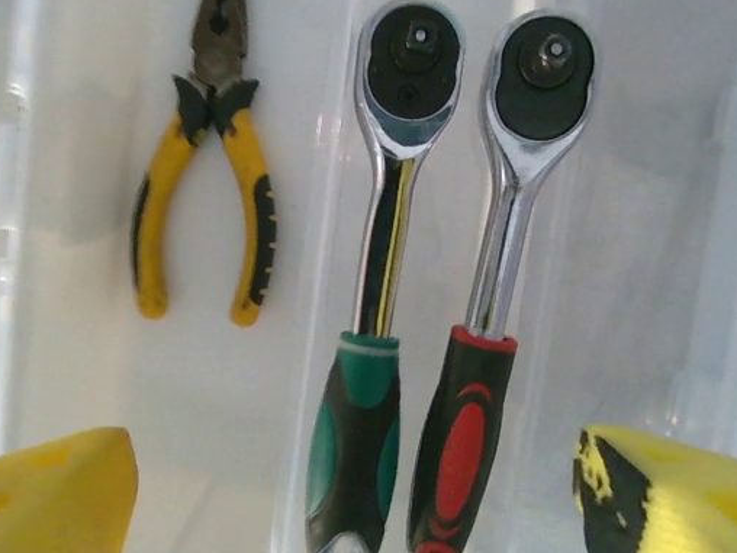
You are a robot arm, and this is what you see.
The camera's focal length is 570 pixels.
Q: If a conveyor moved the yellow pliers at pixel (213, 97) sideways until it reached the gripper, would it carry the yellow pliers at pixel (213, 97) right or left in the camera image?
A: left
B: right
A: B
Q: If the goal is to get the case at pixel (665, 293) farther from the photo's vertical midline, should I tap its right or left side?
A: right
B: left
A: B
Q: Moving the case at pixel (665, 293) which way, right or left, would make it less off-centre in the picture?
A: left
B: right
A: A
